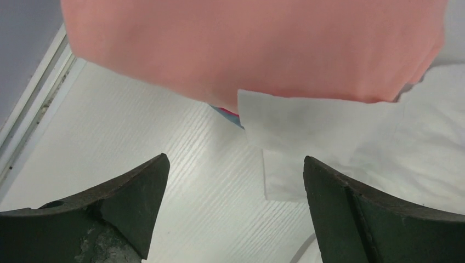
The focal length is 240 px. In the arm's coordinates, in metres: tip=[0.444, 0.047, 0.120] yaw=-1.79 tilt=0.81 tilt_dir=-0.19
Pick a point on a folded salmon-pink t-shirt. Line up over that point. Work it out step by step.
Folded salmon-pink t-shirt: at (251, 44)
Going straight down, the gripper lands at: (238, 141)
Error right in the image ~ 0.011 m
Error up in the image ~ 0.076 m
Image right, in the arm's axes = (cos(yaw), sin(yaw)) = (cos(-1.79), sin(-1.79)) = (-0.217, -0.976)
Image up, in the arm's axes = (-sin(yaw), cos(yaw)) = (0.976, -0.217)
Move = error right * image right + error up * image up = 0.011 * (-0.217, -0.976) + 0.076 * (0.976, -0.217) = (0.072, -0.027) m
Goal = tip + move = (0.444, 0.047) + (0.072, -0.027) = (0.516, 0.020) m
Distance to move = sqrt(0.072**2 + (-0.027)**2) = 0.077 m
Already lined up (within 0.02 m)? 0.077 >= 0.02, so no
